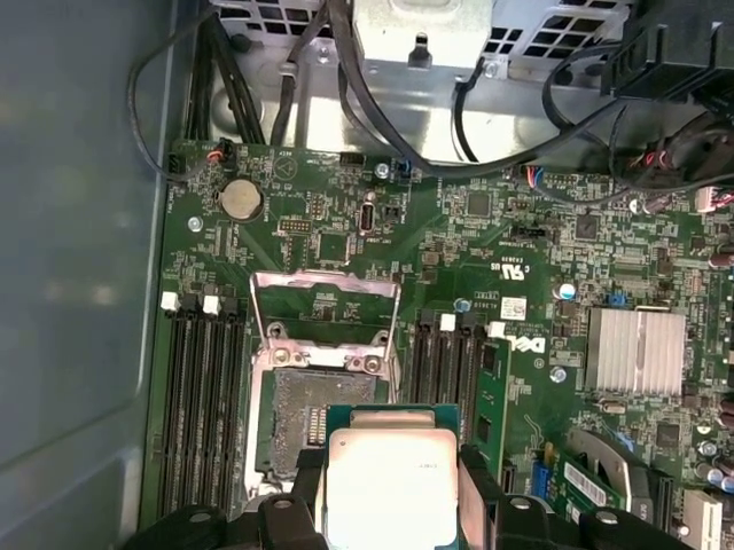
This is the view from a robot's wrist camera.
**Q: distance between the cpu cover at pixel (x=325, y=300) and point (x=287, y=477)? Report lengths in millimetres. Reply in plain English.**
As the crow flies, the cpu cover at pixel (x=325, y=300) to point (x=287, y=477) is 92 mm.

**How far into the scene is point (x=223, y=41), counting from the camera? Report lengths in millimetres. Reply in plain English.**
Point (x=223, y=41) lies at roughly 242 mm from the camera.

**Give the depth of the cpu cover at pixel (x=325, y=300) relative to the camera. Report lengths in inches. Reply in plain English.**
The estimated depth of the cpu cover at pixel (x=325, y=300) from the camera is 9 in.

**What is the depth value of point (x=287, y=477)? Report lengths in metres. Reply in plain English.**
From the lens, point (x=287, y=477) is about 0.23 m away.

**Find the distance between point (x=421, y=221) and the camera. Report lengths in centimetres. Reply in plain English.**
From the lens, point (x=421, y=221) is about 24 cm away.

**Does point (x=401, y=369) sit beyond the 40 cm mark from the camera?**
no

